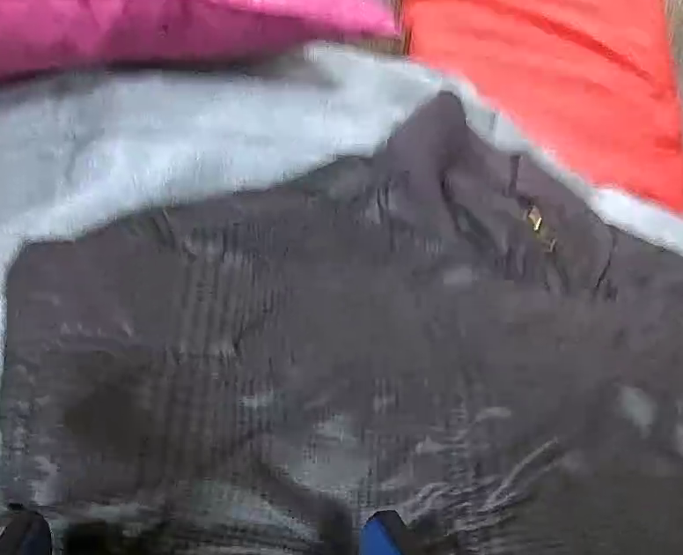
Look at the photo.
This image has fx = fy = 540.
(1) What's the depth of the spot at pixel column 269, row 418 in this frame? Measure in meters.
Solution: 0.152
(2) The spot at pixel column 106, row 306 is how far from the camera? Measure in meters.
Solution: 0.174
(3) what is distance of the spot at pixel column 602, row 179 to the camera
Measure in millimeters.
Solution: 556
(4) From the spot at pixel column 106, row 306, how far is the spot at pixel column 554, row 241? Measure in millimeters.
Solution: 238
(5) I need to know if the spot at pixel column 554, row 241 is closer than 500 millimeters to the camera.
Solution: yes
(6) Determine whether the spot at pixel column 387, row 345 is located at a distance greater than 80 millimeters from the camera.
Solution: yes
